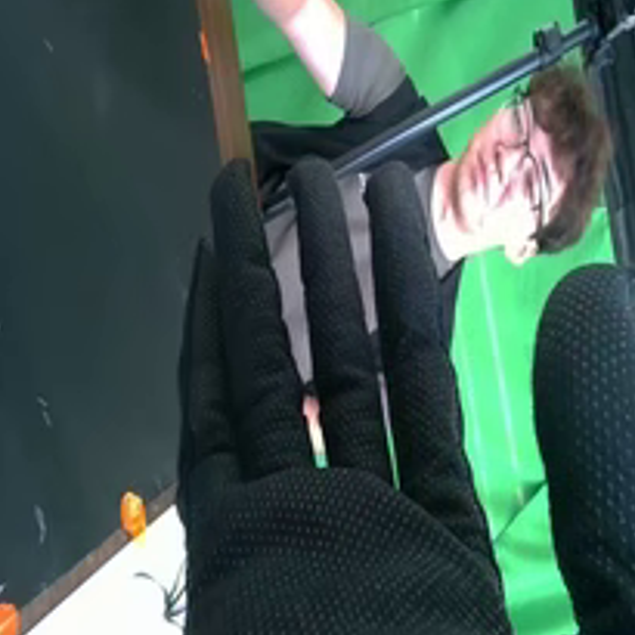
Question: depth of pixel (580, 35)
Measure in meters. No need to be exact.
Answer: 0.48m

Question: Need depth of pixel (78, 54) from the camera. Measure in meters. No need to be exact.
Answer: 0.23m

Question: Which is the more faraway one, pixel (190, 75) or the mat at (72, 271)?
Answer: pixel (190, 75)

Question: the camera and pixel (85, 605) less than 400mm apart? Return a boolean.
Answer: true

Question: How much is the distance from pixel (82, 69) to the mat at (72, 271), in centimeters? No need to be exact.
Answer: 8cm

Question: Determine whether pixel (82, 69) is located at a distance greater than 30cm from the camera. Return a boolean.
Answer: false

